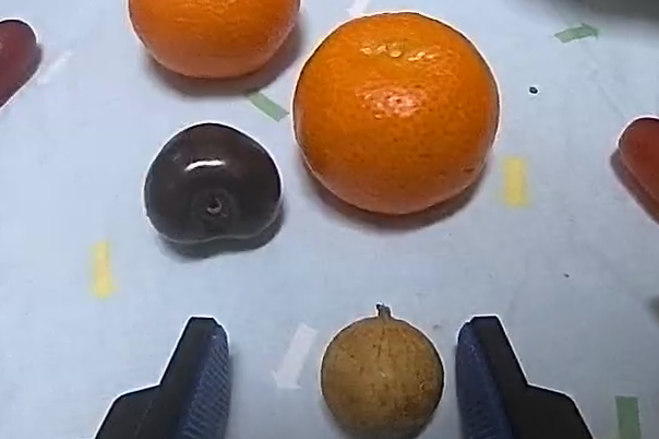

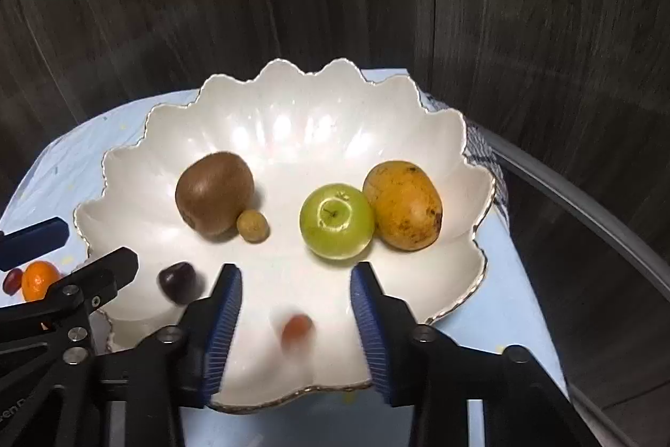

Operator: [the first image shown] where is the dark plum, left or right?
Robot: left
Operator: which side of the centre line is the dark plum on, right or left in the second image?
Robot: left
